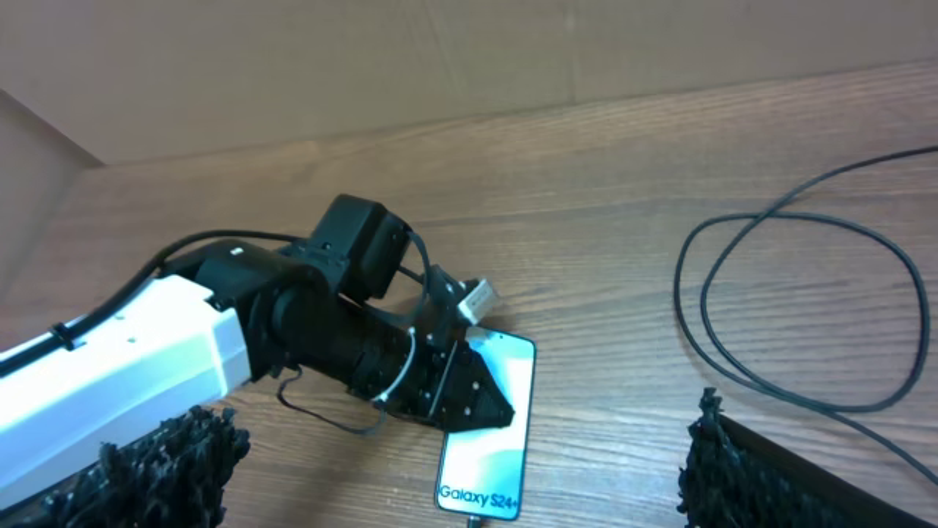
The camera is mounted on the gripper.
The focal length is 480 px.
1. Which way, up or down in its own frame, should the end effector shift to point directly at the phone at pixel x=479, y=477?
down
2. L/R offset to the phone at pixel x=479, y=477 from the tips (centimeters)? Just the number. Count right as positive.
1.2
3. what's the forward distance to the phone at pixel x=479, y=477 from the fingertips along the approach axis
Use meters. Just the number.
0.223
